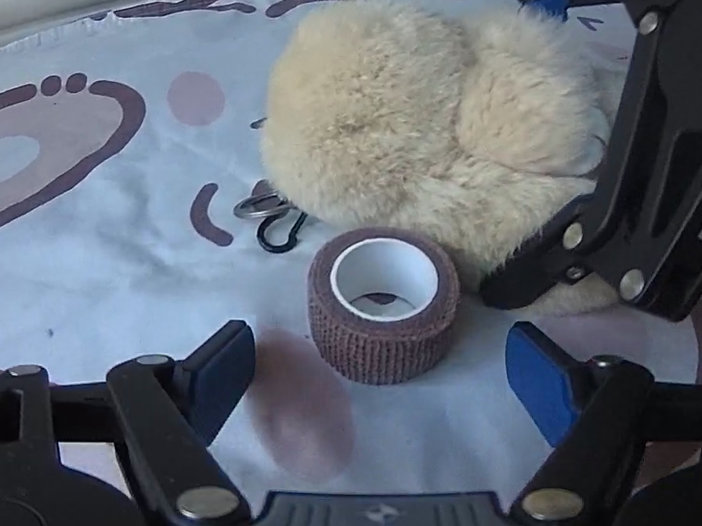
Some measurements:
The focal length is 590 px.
To grasp the brown bandage roll, the gripper must open about 3.9 centimeters.
